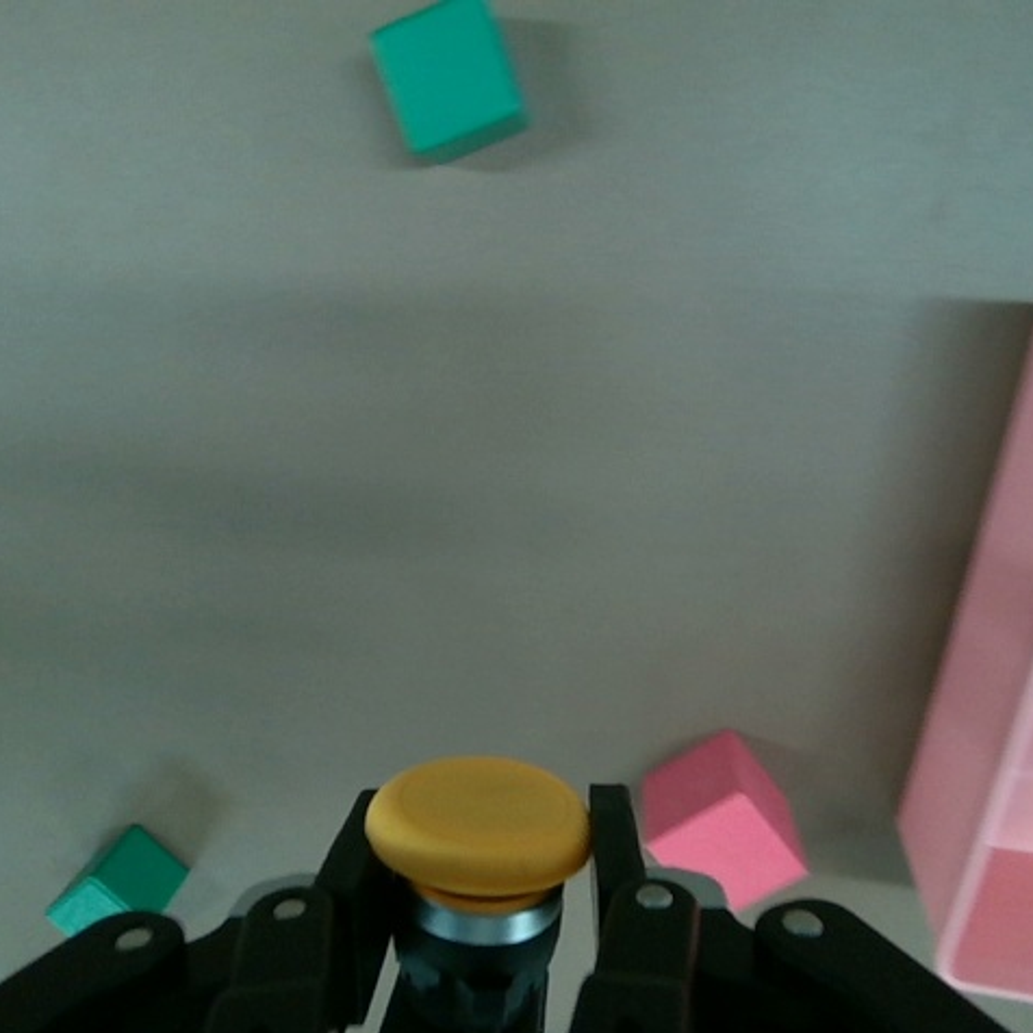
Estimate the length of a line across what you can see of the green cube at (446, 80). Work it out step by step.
Actual span: about 5.1 cm
Endpoints: (390, 101), (508, 57)
Apparent span = sqrt((508 - 390)^2 + (101 - 57)^2) = 126 px
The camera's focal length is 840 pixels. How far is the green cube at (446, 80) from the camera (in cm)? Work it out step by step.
Distance from the camera = focal length * actual span / apparent span = 840 * 5.1 / 126 = 34.0 cm
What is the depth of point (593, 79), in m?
0.38
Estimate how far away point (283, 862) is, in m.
0.54
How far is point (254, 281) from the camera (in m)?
0.42
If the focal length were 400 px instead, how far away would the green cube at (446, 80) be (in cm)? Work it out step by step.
Distance from the camera = focal length * actual span / apparent span = 400 * 5.1 / 126 = 16.2 cm
